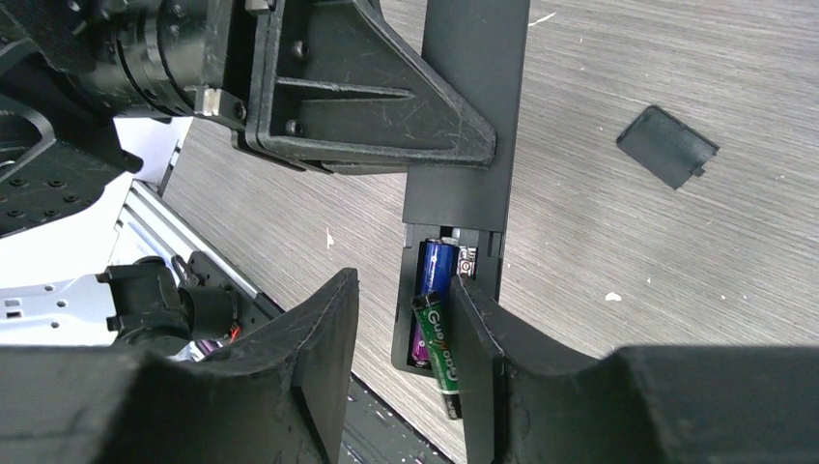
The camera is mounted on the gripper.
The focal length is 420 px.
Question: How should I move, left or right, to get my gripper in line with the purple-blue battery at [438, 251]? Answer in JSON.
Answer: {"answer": "right"}

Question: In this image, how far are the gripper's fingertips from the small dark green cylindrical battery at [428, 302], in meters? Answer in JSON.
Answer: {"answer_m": 0.012}

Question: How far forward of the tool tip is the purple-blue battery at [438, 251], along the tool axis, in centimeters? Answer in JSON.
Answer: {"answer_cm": 0.8}

